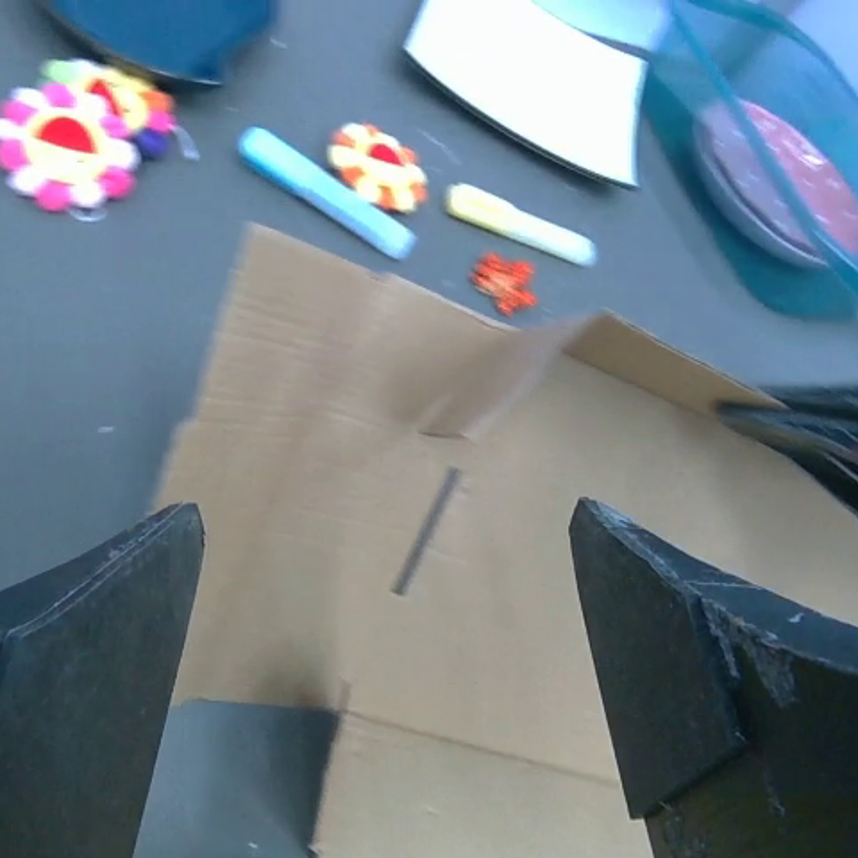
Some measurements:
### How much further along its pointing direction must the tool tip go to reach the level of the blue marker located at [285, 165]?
309 millimeters

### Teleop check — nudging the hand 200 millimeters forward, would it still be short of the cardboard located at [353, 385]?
No

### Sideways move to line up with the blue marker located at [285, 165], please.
Left by 61 millimeters

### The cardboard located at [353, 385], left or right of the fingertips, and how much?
Left by 11 millimeters

